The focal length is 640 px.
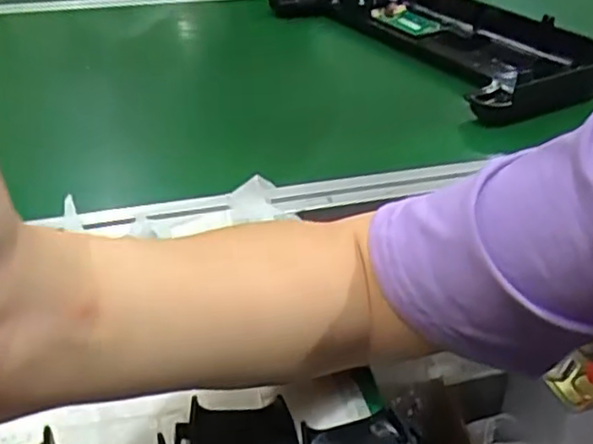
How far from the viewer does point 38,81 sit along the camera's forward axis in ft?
3.673

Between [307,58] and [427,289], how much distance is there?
0.731 metres

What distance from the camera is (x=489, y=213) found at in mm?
274

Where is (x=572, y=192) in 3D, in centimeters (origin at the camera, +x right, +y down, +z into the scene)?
(11.0, -1.2, 25.0)

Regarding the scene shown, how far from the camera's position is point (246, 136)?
3.807ft

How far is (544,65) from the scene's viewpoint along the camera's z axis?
2.456ft

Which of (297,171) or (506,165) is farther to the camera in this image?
(297,171)

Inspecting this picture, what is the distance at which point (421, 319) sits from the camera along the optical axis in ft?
1.004

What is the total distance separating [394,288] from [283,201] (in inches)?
8.83

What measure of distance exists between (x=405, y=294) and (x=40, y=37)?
35.64 inches

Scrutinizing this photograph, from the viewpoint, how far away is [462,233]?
0.277m

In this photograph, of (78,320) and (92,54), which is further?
(92,54)

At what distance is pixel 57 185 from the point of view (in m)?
1.371

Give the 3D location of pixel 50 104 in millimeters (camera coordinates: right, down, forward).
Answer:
(-438, -210, 1174)

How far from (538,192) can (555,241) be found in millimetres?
22

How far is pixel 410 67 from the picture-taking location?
3.340 ft

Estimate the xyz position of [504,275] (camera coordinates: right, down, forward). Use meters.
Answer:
(0.088, 0.023, 0.267)

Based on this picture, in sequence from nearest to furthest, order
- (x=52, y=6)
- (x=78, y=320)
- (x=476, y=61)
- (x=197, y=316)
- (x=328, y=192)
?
(x=78, y=320)
(x=197, y=316)
(x=328, y=192)
(x=476, y=61)
(x=52, y=6)

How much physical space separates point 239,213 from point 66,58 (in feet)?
2.328

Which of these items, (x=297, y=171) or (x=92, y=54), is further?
(x=297, y=171)

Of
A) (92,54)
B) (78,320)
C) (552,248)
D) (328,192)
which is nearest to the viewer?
(78,320)

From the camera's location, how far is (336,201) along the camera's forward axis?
52.0 cm

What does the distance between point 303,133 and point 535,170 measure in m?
0.893
